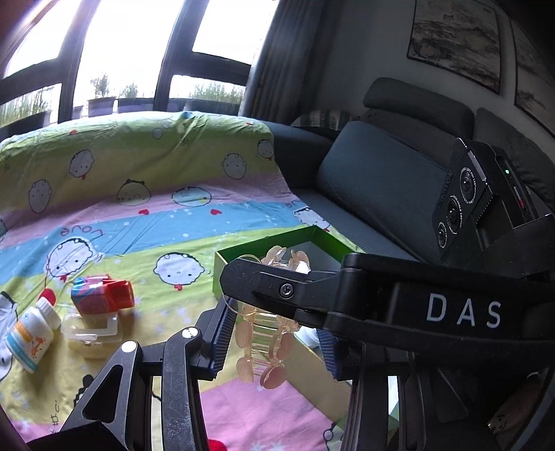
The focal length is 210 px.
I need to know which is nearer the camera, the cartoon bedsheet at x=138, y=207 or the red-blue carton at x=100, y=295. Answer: The red-blue carton.
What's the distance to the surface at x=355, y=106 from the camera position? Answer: 102.4 centimetres.
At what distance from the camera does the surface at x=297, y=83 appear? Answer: 107.2 centimetres.
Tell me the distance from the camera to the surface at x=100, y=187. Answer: 38.7 centimetres.
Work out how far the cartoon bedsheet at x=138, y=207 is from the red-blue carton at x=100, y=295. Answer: 29.2 centimetres.
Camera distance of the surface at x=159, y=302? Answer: 24.7 centimetres.
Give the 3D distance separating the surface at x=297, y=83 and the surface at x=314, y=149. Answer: 63.6 centimetres.
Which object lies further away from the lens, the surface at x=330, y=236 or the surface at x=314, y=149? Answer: The surface at x=314, y=149.
